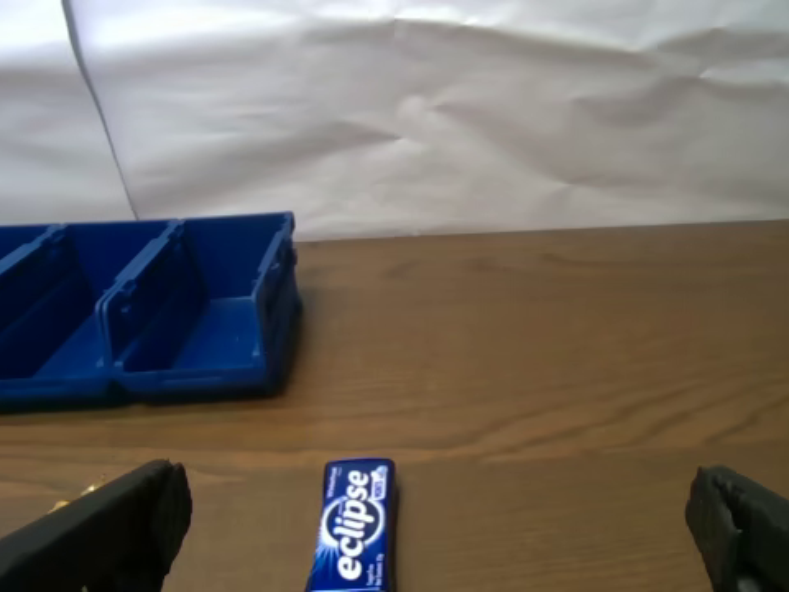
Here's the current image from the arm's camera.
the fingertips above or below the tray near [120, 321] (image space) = below
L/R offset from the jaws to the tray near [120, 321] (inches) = 8.5 to the left
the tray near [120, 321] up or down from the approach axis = down
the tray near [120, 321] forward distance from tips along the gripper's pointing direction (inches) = 8.9
